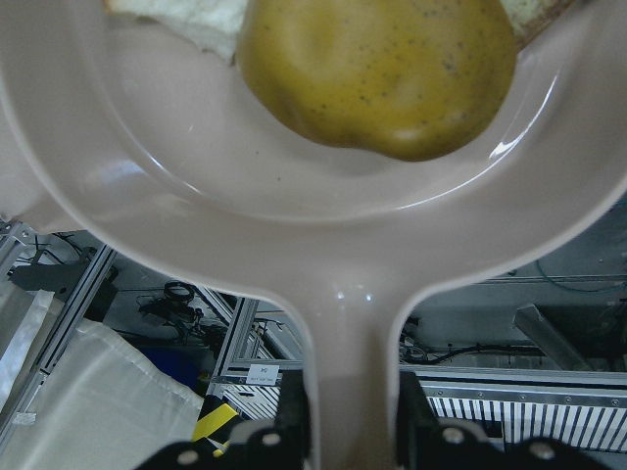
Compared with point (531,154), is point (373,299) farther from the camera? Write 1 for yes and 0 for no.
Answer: 0
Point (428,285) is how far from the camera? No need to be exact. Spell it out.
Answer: fifteen centimetres
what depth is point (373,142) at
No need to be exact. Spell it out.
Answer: seventeen centimetres
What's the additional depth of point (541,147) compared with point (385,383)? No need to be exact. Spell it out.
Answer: five centimetres
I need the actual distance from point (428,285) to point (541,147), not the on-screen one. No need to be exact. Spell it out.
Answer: eight centimetres
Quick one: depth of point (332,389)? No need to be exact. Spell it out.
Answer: fourteen centimetres
